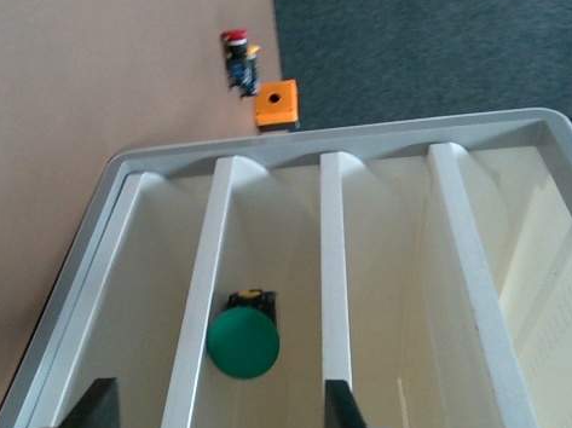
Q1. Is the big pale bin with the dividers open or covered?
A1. The bin is open at the top.

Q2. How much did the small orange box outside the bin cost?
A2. I can't tell what the orange box cost from the photo.

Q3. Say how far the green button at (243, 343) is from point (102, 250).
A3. 103 mm

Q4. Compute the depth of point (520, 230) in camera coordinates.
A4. 337 mm

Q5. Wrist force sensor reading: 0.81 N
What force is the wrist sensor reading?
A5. The wrist force sensor reads 0.81 N.

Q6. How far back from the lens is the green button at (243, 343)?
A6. 241 mm

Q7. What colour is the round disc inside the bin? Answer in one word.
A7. Green

